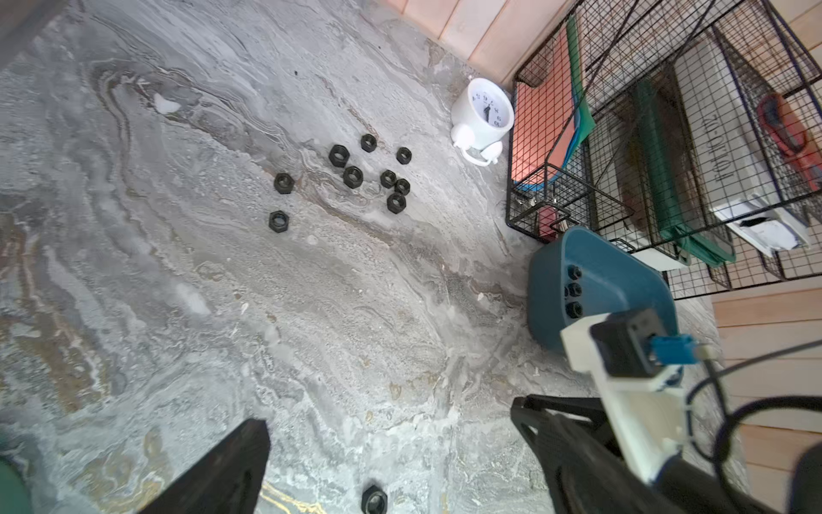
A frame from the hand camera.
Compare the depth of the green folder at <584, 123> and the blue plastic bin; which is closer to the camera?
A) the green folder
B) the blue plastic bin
A
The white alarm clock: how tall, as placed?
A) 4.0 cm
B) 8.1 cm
A
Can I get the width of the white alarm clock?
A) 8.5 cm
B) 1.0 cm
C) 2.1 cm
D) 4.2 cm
A
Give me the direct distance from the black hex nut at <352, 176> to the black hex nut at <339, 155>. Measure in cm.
2.8 cm
